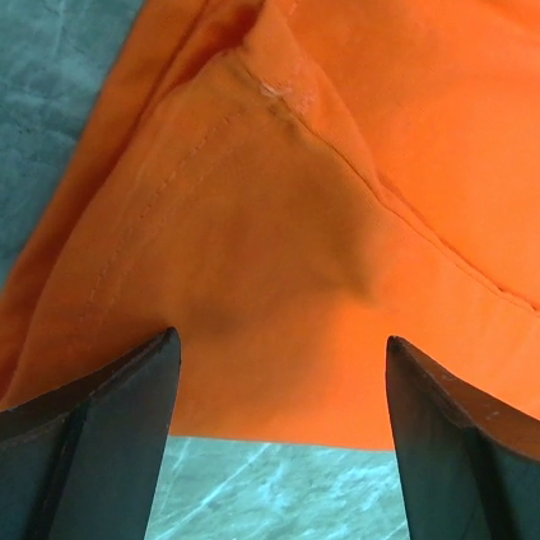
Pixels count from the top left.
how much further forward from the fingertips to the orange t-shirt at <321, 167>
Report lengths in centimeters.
3.6
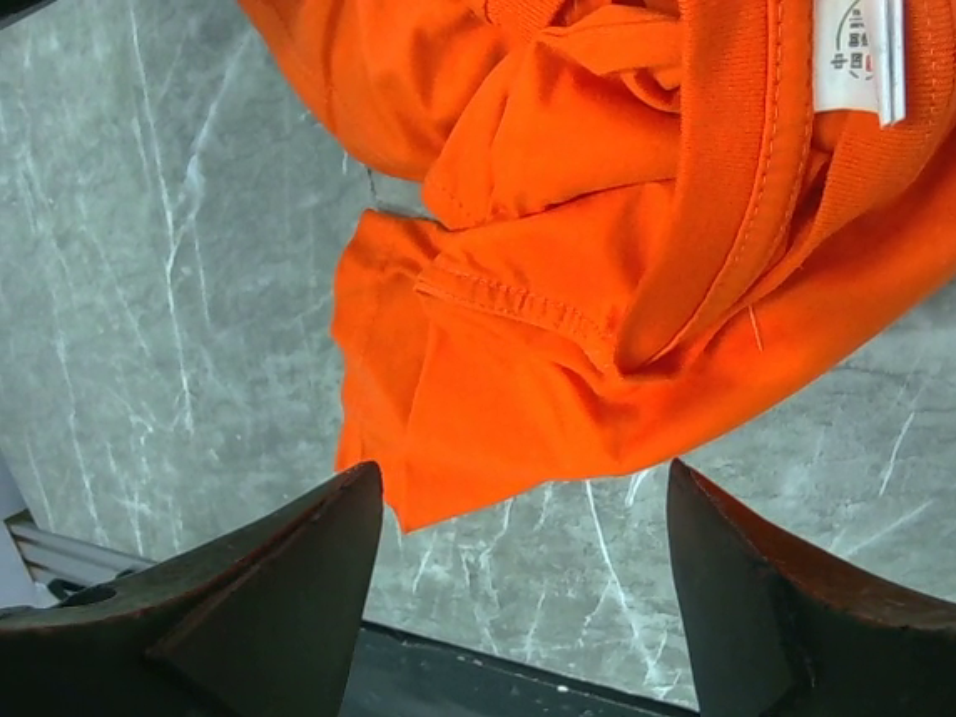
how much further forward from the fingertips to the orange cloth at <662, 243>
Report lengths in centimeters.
5.3
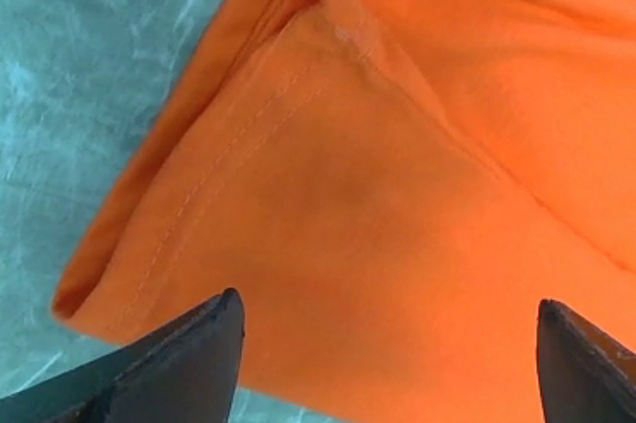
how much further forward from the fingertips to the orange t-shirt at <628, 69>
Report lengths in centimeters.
12.5
